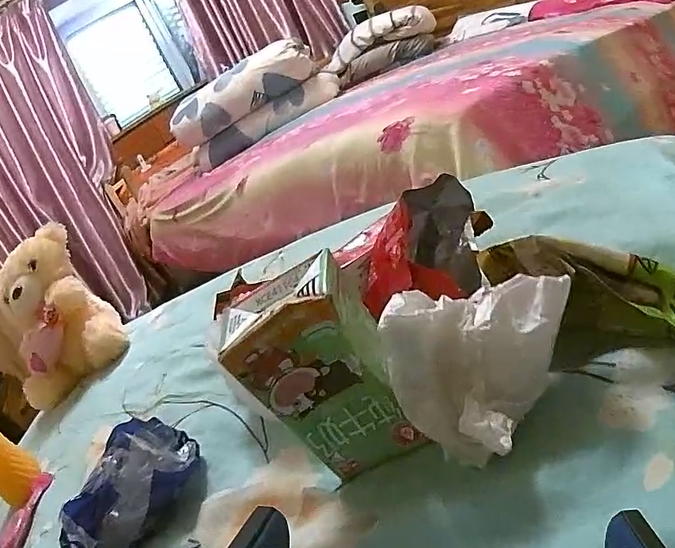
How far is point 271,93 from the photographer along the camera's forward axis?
1.62 m

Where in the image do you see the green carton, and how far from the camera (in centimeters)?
(323, 379), 16.4 centimeters

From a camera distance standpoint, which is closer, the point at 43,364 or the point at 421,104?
the point at 43,364

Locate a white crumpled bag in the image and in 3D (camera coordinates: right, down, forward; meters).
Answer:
[473,363], at (0.042, 0.027, 0.147)

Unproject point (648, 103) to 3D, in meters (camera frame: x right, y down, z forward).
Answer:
(0.664, -0.432, 0.916)

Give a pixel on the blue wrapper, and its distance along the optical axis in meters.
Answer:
(133, 497), 0.212 meters

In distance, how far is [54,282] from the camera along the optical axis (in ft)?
1.67

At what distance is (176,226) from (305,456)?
1.46 m

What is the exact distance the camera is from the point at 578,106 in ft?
2.46

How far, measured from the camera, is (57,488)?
334 millimetres

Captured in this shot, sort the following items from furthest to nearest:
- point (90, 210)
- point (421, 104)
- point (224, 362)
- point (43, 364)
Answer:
point (90, 210) → point (421, 104) → point (43, 364) → point (224, 362)

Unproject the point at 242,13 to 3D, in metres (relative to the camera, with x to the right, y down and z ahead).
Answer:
(-0.632, -1.585, 2.634)

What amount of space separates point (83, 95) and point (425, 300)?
2.70 metres

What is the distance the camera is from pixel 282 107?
5.375 feet

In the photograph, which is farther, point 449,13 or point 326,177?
point 449,13

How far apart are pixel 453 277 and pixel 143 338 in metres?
0.37

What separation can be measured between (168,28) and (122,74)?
1.379 ft

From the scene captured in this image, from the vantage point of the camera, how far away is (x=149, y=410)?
1.103 feet

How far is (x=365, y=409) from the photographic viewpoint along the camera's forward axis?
167 mm

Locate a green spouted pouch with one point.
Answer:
(671, 308)

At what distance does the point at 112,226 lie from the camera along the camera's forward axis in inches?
90.28
